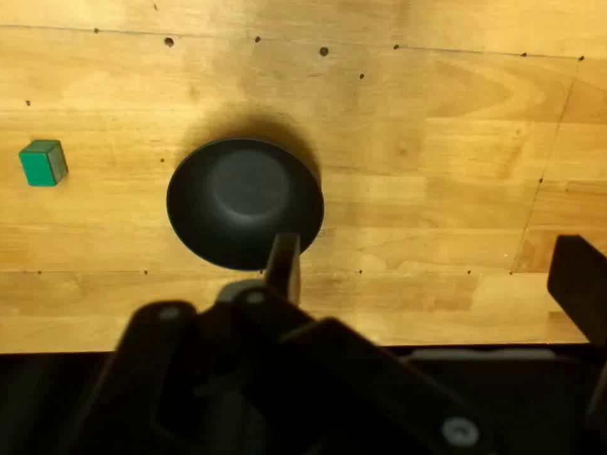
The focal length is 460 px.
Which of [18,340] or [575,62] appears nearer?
[575,62]

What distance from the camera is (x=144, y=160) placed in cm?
51.1

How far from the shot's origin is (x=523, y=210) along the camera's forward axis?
54.0 cm

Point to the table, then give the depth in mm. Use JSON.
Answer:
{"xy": [418, 164], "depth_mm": 511}

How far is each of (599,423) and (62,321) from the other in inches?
26.35

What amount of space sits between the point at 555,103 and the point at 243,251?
1.232 feet

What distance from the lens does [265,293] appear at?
117 millimetres

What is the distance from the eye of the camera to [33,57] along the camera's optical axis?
46.1 centimetres

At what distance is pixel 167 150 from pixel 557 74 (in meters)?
0.415

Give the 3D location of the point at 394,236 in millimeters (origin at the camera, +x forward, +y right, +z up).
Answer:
(559, 112, -10)

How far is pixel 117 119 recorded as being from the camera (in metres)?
0.488

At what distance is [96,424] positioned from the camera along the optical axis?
0.262 feet

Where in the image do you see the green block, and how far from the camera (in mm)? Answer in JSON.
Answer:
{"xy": [42, 163], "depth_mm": 485}

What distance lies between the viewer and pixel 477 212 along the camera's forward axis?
1.777 feet

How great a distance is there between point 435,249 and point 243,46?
32.3 cm

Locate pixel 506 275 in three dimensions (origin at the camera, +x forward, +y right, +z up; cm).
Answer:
(59.1, 26.7, -6.3)

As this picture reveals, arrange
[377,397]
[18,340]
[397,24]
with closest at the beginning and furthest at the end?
[377,397] → [397,24] → [18,340]

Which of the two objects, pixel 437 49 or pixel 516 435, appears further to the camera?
pixel 437 49

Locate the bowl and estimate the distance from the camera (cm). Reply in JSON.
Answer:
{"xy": [240, 201], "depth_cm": 52.5}

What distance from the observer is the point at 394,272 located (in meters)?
0.587
